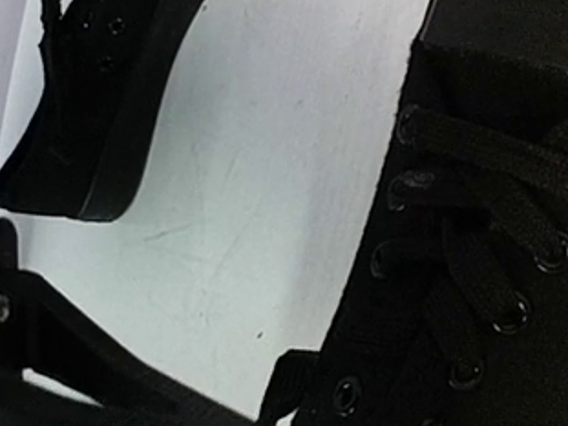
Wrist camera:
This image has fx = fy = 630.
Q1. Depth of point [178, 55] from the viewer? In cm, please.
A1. 32.1 cm

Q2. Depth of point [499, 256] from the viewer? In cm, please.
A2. 12.9 cm

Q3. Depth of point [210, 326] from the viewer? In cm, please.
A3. 28.4 cm

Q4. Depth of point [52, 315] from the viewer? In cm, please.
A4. 13.3 cm

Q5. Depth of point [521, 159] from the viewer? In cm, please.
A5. 12.4 cm

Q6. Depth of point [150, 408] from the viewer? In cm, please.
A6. 11.6 cm

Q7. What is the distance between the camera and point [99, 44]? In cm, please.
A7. 29.1 cm

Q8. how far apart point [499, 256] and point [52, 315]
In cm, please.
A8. 9.9 cm

